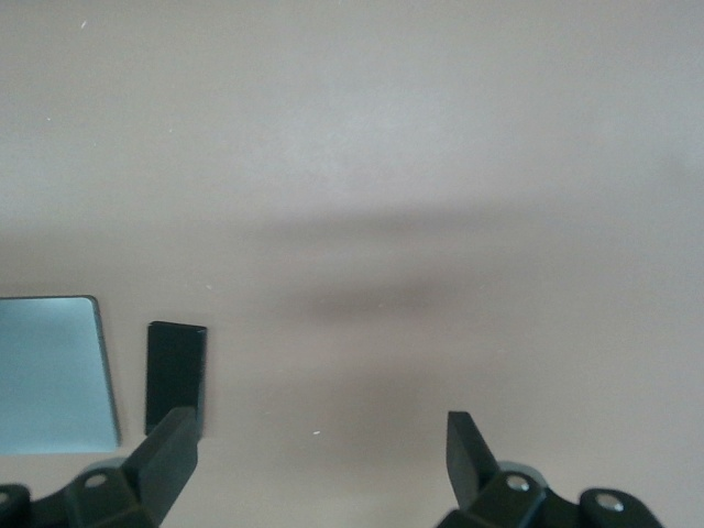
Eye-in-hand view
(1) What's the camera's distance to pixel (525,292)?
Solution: 51.3cm
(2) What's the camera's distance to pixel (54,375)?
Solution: 53.7cm
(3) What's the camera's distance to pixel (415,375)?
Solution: 53.7cm
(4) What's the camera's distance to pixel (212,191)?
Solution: 49.7cm
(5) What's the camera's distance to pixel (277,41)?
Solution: 46.3cm
